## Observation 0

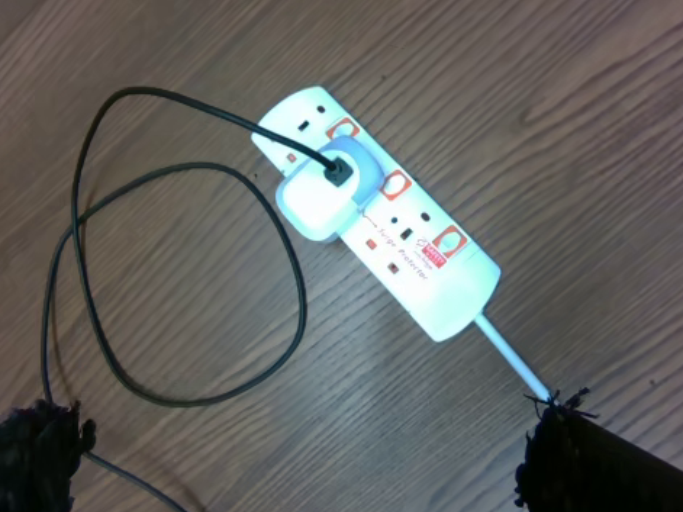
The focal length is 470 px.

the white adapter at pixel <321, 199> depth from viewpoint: 304 mm
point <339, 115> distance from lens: 343 mm
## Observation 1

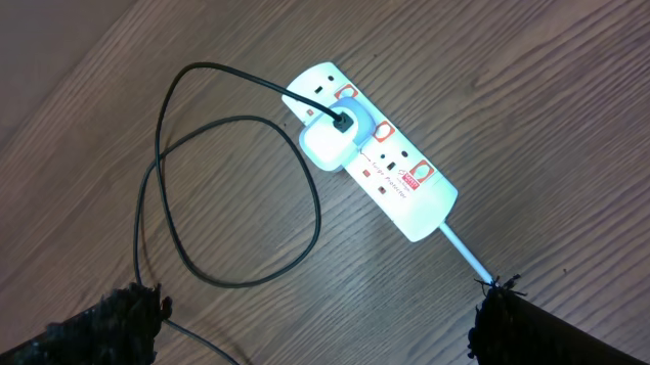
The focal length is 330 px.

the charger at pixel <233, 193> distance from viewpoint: 388 mm
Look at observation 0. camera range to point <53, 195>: 405 mm
